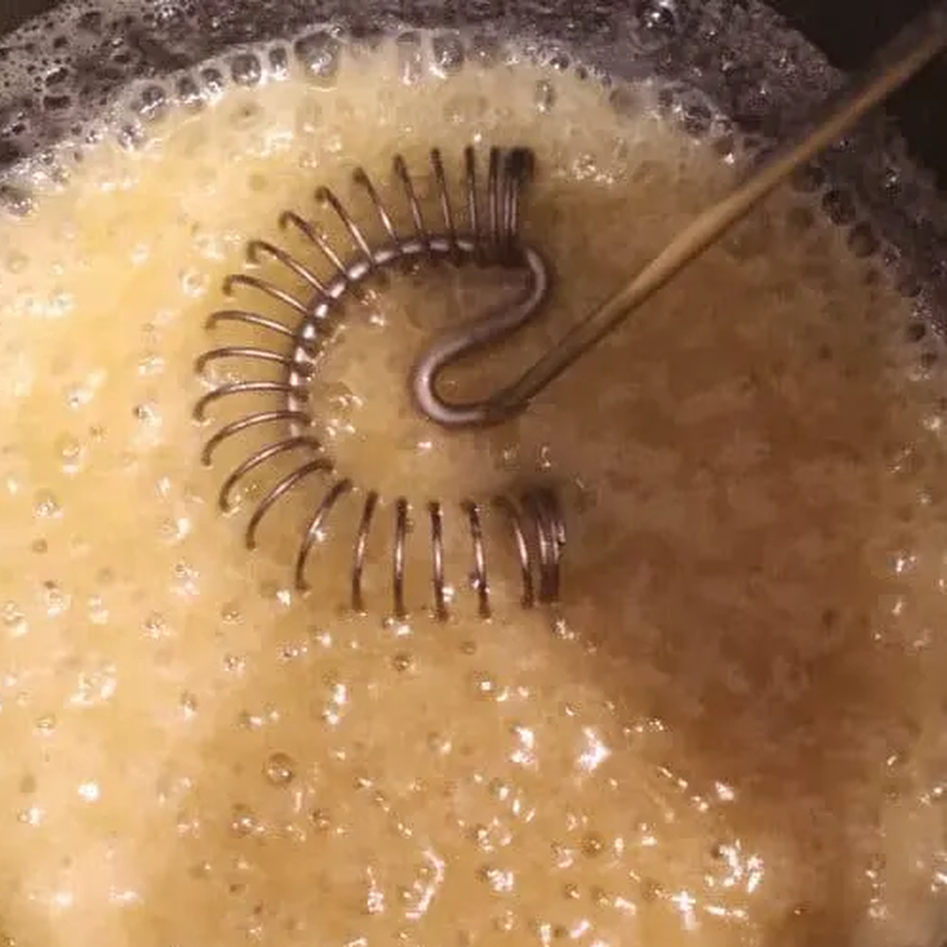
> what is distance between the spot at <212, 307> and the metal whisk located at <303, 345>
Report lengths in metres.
0.017 metres
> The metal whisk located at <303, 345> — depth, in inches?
12.1 inches
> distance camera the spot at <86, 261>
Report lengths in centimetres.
31.7 centimetres
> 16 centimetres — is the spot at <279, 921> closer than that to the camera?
no
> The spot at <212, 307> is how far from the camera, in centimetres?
31.5 centimetres
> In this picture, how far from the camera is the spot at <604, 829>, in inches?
11.8 inches
